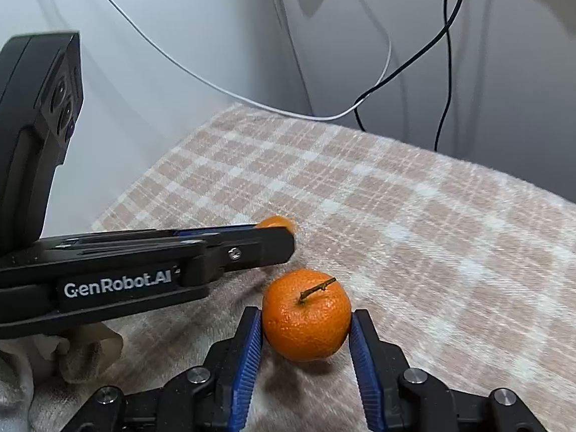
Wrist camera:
In reality, the bigger stemmed mandarin is 3.4 cm wide.
